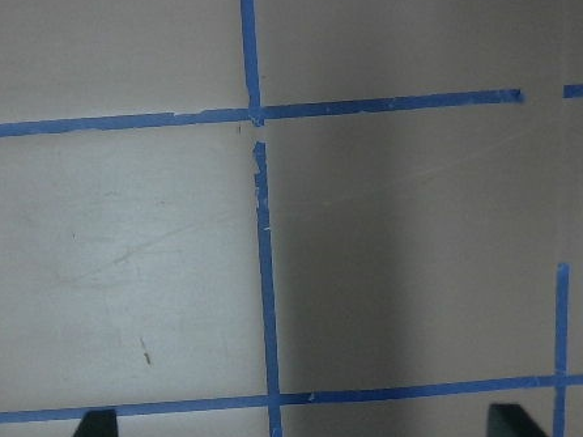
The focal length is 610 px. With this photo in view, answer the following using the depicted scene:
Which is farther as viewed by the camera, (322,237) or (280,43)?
(322,237)

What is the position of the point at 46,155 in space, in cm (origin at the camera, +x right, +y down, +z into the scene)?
(-18.9, -4.9, 45.6)

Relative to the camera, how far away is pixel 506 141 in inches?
18.90

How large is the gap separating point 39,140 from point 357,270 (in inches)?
10.58

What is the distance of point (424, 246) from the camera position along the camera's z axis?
1.617 feet

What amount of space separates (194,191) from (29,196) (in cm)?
12.9

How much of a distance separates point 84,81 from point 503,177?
332 millimetres

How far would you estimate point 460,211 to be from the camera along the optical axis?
48.9cm

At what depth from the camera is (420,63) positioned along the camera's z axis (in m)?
0.463

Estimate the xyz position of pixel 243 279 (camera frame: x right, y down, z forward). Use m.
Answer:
(-0.039, 0.049, 0.488)

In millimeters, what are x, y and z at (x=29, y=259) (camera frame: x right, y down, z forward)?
(-209, 33, 472)

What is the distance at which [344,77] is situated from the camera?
0.461 m

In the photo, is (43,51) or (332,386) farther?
(332,386)

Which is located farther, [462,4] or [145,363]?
[145,363]

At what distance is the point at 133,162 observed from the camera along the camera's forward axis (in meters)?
0.462

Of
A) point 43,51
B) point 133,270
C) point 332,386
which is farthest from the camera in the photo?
point 332,386

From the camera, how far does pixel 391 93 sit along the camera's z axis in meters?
0.466

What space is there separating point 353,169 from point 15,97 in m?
0.265

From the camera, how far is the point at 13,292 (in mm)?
476

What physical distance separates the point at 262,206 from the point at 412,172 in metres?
0.120

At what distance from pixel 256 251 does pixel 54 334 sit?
0.587 feet

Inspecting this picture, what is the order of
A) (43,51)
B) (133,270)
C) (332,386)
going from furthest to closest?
(332,386) → (133,270) → (43,51)

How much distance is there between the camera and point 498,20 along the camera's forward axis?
18.14 inches
